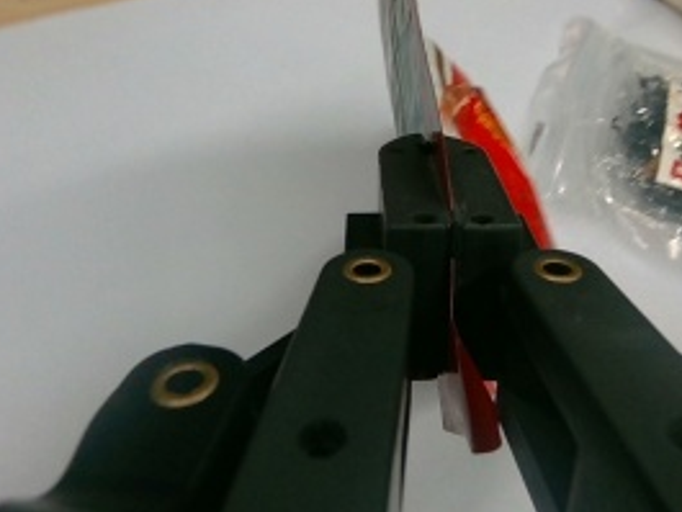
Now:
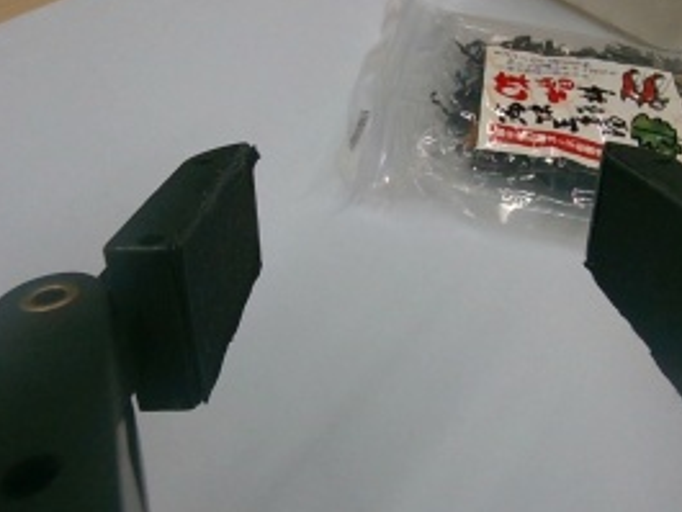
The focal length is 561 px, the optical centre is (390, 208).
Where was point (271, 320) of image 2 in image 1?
hidden
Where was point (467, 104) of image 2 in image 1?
[647, 136]
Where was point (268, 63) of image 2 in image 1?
[450, 59]
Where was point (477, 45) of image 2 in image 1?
[657, 80]
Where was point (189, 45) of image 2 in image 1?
[377, 28]
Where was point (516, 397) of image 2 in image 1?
hidden
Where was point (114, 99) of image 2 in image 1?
[306, 64]
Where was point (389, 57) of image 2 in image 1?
[568, 76]
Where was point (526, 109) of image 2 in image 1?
out of view
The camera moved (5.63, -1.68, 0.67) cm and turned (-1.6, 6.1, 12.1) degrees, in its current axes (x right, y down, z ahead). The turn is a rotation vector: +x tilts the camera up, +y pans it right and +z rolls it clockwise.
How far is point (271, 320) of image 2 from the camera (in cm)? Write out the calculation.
In image 1: hidden, so can't triangulate
Depth ≈ 25.0 cm
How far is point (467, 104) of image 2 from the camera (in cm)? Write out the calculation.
In image 1: (647, 136)
Lens distortion: small
Without the rotation = (647, 136) rotated by (1.6, -6.1, -12.1) degrees = (558, 79)
Parallax in x = 558 − 467 = 91 px
Pixels from centre = 558 − 390 = 168 px
Depth = (focal length × move right − pixels from centre × move ahead) ÷ parallax = (561 × 5.63 − 168 × 0.67) ÷ 91 = (3158.43 − 112.56) ÷ 91 = 3045.87 ÷ 91 = 33.5 cm
